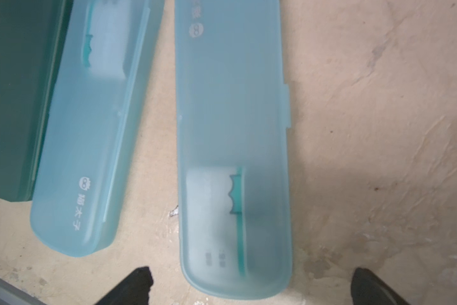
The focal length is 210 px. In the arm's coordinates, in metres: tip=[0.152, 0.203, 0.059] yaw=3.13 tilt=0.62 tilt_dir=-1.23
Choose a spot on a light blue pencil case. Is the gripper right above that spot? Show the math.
Light blue pencil case: at (118, 5)
Going straight down, the gripper lands at: (265, 260)
Error right in the image ≈ -0.113 m
Error up in the image ≈ 0.169 m
Image right, in the arm's axes = (cos(yaw), sin(yaw)) = (cos(3.13), sin(3.13)) = (-1.000, 0.012)
Image up, in the arm's axes = (-sin(yaw), cos(yaw)) = (-0.012, -1.000)
Move = error right · image right + error up · image up = -0.113 · (-1.000, 0.012) + 0.169 · (-0.012, -1.000) = (0.111, -0.170) m
Goal = tip + move = (0.152, 0.203) + (0.111, -0.170) = (0.263, 0.033) m
Distance to move = √(0.111² + (-0.170)²) = 0.203 m
Lined up (within 0.02 m)? 0.203 ≥ 0.02, so no
